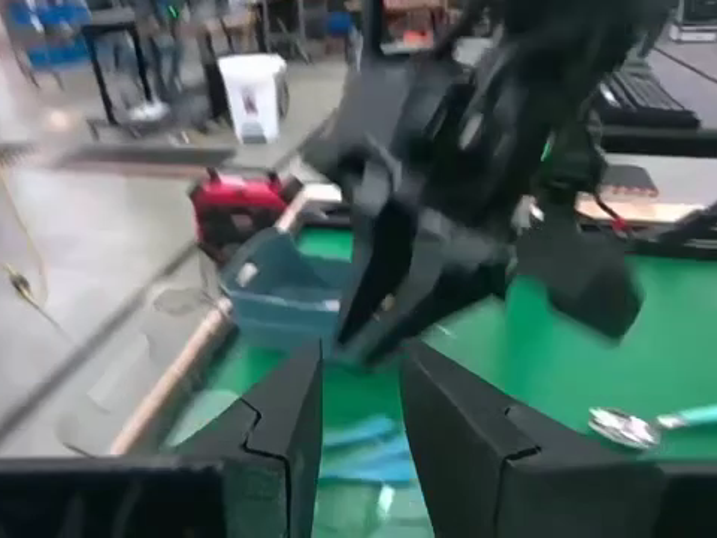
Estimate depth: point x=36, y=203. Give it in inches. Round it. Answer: 119 in
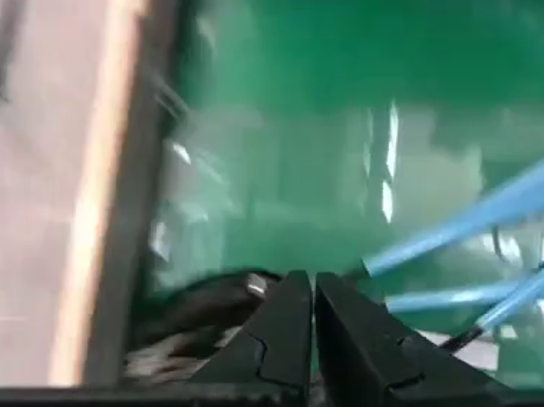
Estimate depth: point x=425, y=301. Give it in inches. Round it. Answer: 6 in
